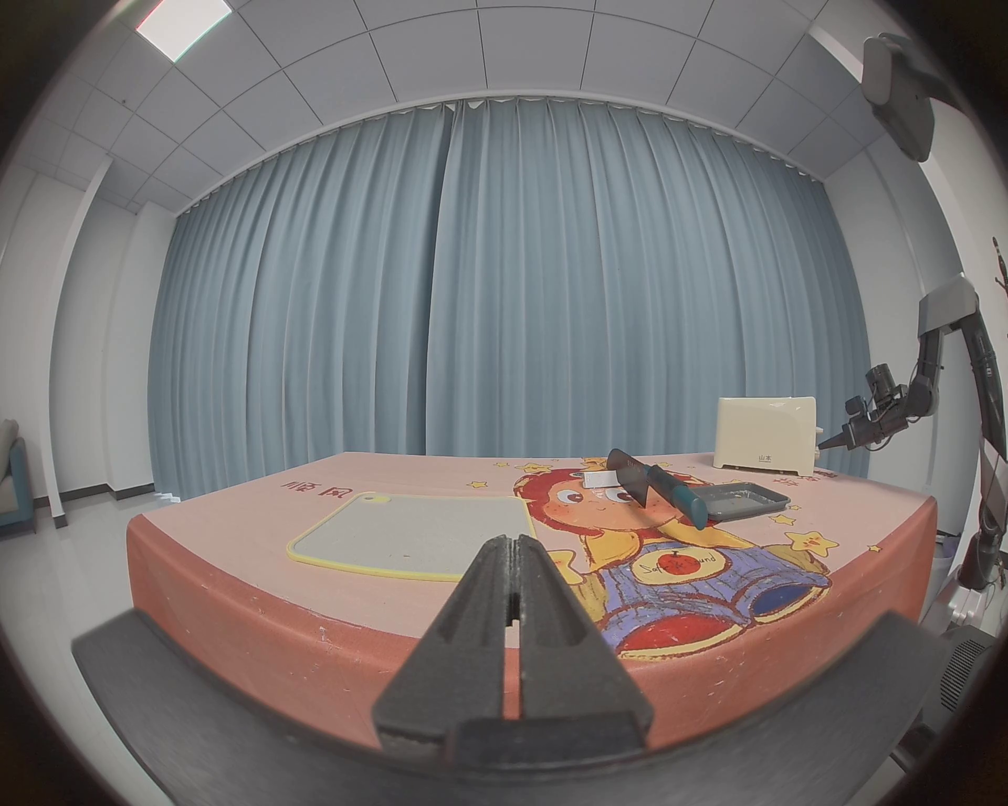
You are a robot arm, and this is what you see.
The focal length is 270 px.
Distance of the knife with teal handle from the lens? About 36.0cm.
